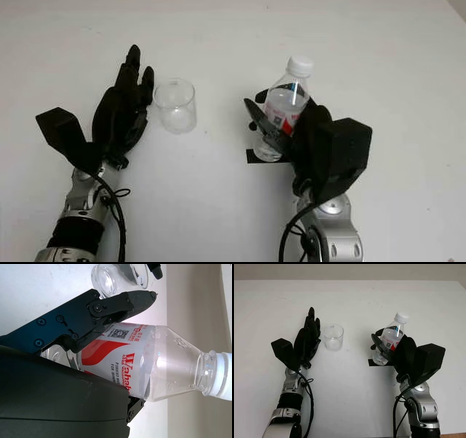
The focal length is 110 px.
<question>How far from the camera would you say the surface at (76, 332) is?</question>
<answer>6.8 cm.</answer>
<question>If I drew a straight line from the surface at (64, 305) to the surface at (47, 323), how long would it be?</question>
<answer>1.5 cm.</answer>
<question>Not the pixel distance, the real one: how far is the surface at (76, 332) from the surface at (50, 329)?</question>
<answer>1.4 cm.</answer>
